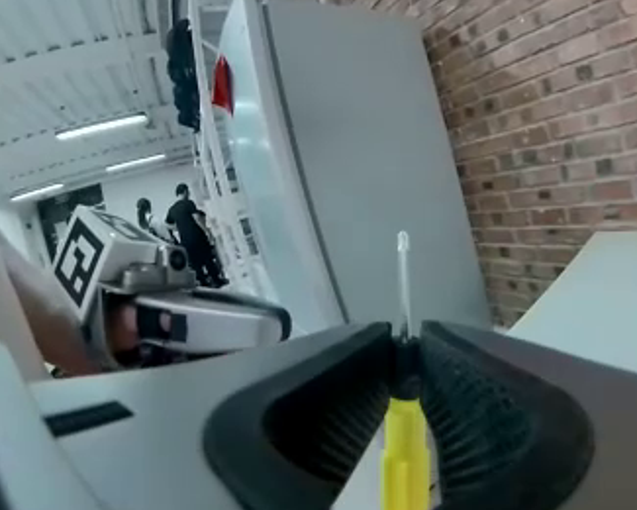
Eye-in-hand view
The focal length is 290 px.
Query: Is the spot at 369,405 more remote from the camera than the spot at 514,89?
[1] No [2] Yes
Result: [1] No
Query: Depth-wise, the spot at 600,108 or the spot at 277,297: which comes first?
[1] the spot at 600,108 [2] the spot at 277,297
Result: [1] the spot at 600,108
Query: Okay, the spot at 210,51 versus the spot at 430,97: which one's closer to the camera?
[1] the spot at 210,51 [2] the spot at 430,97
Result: [2] the spot at 430,97
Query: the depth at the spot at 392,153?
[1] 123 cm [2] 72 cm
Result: [2] 72 cm
